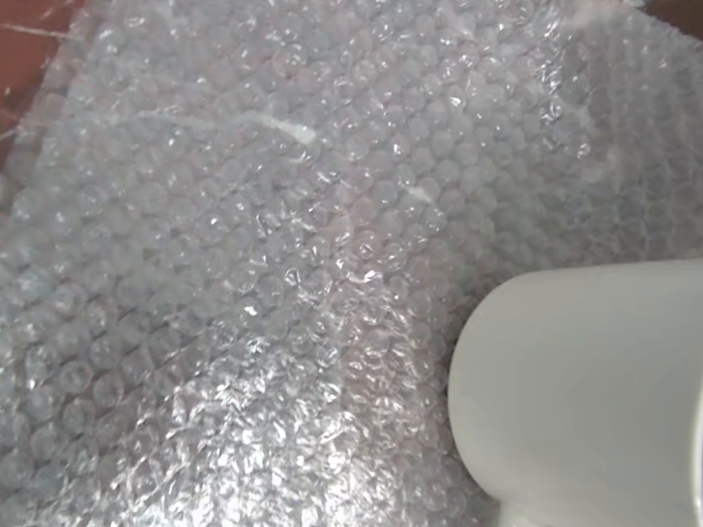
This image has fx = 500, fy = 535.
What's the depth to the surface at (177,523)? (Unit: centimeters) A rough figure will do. 14 centimeters
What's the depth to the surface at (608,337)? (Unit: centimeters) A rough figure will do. 15 centimeters
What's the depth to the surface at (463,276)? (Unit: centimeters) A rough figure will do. 21 centimeters
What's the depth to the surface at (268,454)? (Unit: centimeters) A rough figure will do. 16 centimeters
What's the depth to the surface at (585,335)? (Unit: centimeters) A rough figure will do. 15 centimeters
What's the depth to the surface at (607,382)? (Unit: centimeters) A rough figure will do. 14 centimeters
